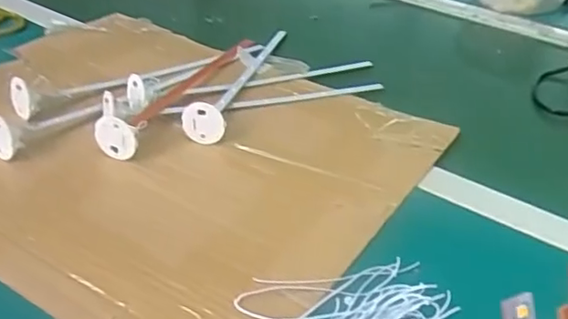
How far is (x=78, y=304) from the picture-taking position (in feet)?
1.252

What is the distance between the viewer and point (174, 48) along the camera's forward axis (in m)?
0.719

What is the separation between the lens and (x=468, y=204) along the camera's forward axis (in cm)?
48.9

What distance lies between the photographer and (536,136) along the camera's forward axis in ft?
2.050

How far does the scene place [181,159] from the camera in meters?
0.523

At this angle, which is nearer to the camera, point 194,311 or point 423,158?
point 194,311

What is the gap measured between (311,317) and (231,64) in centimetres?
35.8

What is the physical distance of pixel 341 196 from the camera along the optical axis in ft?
1.652

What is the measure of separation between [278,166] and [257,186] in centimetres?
3.3

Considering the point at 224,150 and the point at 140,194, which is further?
the point at 224,150

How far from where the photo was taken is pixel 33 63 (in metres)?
0.635

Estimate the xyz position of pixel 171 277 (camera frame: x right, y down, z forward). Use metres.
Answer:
(-0.076, 0.080, 0.412)

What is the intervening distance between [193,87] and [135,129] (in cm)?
12.1

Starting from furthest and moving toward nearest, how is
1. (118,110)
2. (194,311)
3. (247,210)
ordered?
1. (118,110)
2. (247,210)
3. (194,311)

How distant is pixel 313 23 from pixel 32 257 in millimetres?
535

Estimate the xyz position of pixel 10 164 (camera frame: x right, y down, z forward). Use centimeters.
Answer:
(-22.4, 0.4, 49.8)

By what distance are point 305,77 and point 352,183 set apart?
0.209 m

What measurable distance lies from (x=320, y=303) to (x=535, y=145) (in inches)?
12.93

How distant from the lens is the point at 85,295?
0.388 m

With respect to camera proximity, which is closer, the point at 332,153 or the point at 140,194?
the point at 140,194

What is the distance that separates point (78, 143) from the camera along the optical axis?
52.5 cm

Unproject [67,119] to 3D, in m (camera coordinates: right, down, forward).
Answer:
(-0.196, -0.036, 0.549)

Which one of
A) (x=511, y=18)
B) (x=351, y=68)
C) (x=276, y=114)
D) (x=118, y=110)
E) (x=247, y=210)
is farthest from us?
(x=511, y=18)
